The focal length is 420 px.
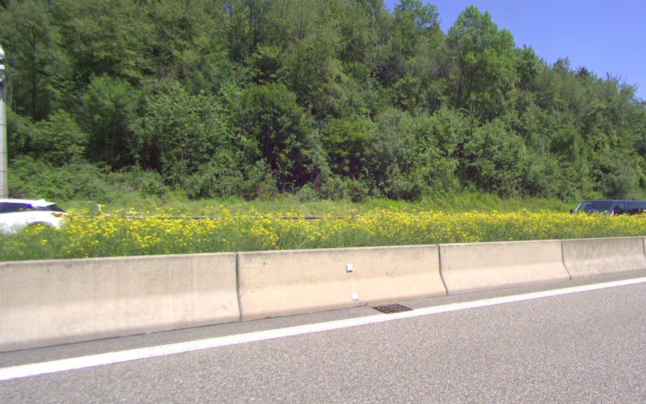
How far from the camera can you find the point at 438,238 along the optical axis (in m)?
7.41

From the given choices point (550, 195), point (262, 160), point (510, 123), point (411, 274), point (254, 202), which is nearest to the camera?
point (411, 274)

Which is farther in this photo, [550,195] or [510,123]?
[510,123]

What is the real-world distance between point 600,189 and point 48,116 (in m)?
64.9

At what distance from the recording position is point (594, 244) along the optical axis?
30.7ft

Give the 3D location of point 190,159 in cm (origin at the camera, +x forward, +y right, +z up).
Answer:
(3292, -1008, 316)

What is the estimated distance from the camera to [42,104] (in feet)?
104

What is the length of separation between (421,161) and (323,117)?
37.1 ft

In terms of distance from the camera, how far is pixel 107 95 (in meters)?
30.0

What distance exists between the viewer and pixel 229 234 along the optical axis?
6099 mm

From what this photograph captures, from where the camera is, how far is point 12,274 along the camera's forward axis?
4.52m

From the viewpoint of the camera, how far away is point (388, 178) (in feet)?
124

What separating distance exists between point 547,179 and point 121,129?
47.6 metres

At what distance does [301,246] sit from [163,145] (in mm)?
29679

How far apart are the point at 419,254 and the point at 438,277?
533mm

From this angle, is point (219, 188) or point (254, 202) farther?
point (219, 188)

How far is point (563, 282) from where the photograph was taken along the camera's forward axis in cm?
783

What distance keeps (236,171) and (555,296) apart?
2912cm

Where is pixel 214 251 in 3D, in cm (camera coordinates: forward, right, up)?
(548, -138, -61)

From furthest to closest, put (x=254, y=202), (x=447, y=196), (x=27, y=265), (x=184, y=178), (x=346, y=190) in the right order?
1. (x=447, y=196)
2. (x=346, y=190)
3. (x=184, y=178)
4. (x=254, y=202)
5. (x=27, y=265)

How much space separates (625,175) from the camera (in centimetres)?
5446

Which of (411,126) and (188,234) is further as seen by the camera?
(411,126)

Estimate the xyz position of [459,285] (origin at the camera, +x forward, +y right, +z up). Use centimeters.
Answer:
(715, 240, -140)
